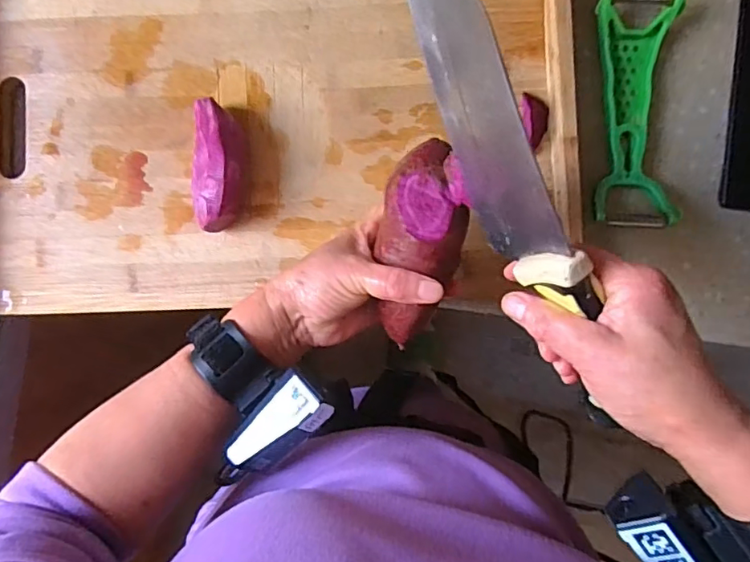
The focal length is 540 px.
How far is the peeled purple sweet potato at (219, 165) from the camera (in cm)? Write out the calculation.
Opposite edges: (212, 98), (211, 233)
Real size: about 10.4 cm
Size in the image = sqrt((212 - 211)^2 + (233 - 98)^2) = 135 px
Distance from the camera = focal length * real size / size in the image = 540 * 10.4 / 135 = 41.6 cm
